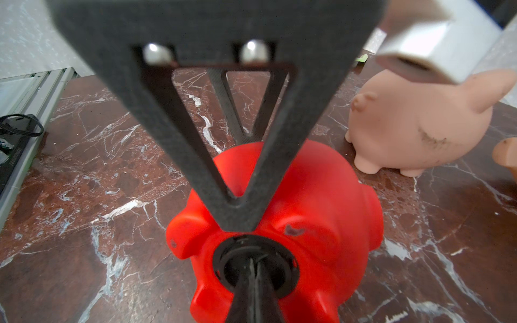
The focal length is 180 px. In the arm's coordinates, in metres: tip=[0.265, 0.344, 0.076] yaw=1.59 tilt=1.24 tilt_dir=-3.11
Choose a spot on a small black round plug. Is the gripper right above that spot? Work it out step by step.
Small black round plug: at (285, 272)
Spot straight below the gripper: (253, 266)
Gap right in the image: about 0.015 m
Gap up in the image: about -0.004 m
Image right, in the arm's axes = (cos(yaw), sin(yaw)) = (cos(1.59), sin(1.59)) = (-0.019, 1.000)
Image up, in the arm's axes = (-sin(yaw), cos(yaw)) = (-1.000, -0.019)
Move = gap right * image right + gap up * image up = 0.015 * (-0.019, 1.000) + (-0.004) * (-1.000, -0.019) = (0.004, 0.015) m
New position = tip + move = (0.265, 0.344) + (0.004, 0.015) = (0.269, 0.359) m
Distance to move = sqrt(0.004^2 + 0.015^2) = 0.016 m
Lined up (within 0.02 m)? 0.016 < 0.02, so yes
